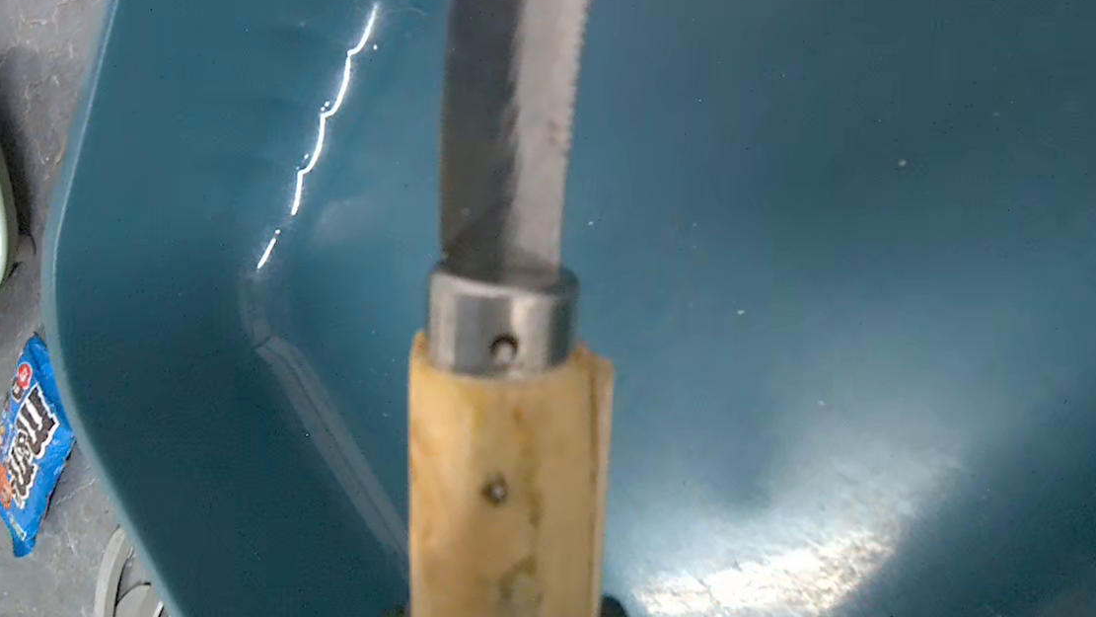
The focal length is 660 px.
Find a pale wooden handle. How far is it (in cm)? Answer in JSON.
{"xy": [509, 440], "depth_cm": 6.5}
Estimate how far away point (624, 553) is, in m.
0.177
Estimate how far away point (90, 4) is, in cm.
29.7
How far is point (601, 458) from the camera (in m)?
0.072
